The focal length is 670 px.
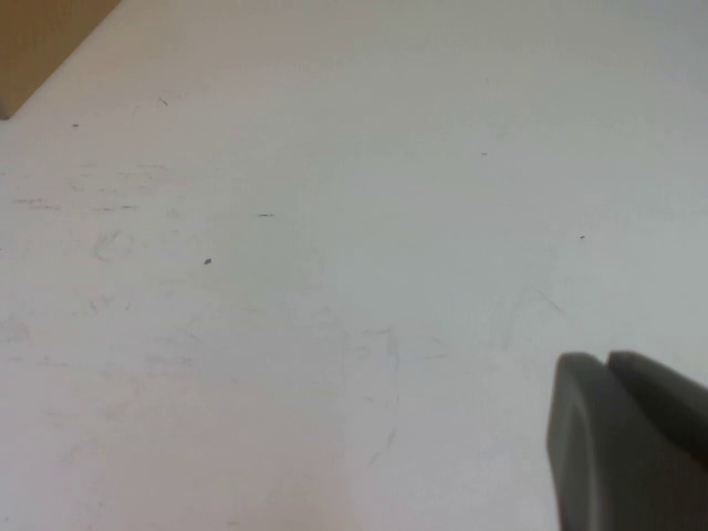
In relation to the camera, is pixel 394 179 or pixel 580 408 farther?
pixel 394 179

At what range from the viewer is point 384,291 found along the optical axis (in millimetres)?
330

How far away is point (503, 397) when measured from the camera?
281 millimetres

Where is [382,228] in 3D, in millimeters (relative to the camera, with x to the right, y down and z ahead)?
(20, -25, 367)

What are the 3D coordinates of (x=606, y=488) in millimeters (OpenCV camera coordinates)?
(28, 23, 73)

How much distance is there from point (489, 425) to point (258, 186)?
0.204 metres

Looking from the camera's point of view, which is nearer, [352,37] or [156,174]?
[156,174]

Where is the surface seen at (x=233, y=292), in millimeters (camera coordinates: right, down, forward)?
(-55, 10, 331)

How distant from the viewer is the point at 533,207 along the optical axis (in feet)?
1.245

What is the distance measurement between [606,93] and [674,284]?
20.1cm

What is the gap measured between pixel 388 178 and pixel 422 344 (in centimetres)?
13.4

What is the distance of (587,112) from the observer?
0.458m

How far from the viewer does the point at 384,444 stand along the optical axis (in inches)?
10.43

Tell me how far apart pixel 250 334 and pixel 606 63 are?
0.368m

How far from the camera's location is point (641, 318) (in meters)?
0.314

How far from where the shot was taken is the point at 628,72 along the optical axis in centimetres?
50.1

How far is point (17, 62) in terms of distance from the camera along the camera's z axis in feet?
1.464

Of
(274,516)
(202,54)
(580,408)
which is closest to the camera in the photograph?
(580,408)

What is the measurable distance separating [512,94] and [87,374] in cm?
34.2

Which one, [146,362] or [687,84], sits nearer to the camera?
[146,362]

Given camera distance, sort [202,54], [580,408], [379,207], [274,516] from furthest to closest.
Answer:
[202,54] > [379,207] > [274,516] > [580,408]

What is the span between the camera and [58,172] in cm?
41.4

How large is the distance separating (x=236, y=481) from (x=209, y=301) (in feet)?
0.331
